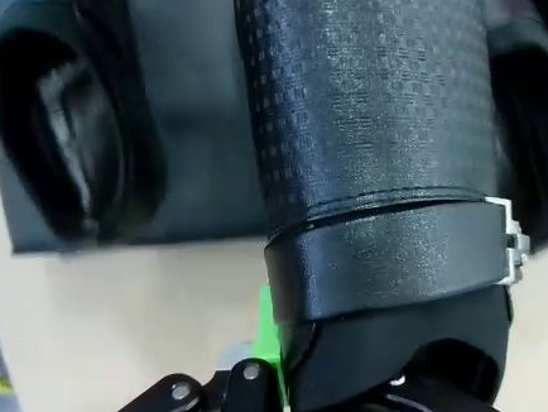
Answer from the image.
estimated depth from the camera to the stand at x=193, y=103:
27.7 cm.
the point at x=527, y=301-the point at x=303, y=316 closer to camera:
The point at x=303, y=316.
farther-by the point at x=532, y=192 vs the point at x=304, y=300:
11.7 cm.
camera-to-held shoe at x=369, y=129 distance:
9.7 cm.
